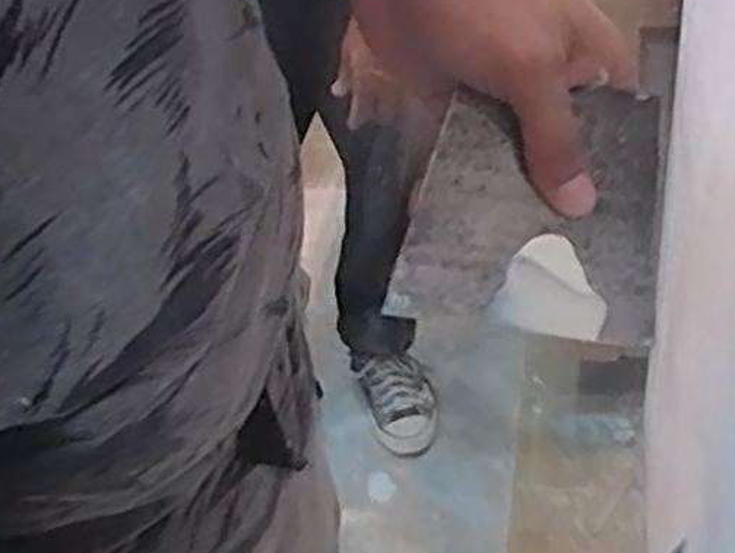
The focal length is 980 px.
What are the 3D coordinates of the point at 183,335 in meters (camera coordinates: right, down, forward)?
(-0.062, 0.020, 0.332)

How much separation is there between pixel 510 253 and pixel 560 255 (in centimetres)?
2.0

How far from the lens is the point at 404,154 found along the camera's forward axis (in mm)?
1284

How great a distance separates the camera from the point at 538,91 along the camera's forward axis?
35.0 centimetres

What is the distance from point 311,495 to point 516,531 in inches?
31.65

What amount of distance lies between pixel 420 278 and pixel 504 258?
1.37 inches

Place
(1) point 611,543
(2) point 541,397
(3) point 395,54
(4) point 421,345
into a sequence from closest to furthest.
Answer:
1. (3) point 395,54
2. (1) point 611,543
3. (2) point 541,397
4. (4) point 421,345

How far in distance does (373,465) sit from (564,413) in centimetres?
32.1

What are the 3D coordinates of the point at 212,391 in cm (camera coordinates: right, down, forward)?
(-6.0, 4.5, 38.0)

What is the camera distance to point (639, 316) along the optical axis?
1.294 feet

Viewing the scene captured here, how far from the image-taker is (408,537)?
4.622ft

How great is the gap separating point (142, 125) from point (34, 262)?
0.168 ft

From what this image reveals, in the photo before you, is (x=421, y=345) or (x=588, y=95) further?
(x=421, y=345)

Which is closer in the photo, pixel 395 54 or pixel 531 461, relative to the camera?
pixel 395 54

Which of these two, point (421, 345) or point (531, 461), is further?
point (421, 345)

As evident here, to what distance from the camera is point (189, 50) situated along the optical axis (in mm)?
288

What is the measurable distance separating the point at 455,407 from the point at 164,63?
135.8 cm

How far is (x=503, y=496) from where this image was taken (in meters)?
1.465

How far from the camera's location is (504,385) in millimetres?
1614

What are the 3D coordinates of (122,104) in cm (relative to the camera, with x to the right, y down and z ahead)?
(-7.0, -4.9, 28.5)

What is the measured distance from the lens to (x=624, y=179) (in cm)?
38.8

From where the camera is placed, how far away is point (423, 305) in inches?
15.37

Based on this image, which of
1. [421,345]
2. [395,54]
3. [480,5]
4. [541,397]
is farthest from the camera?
[421,345]
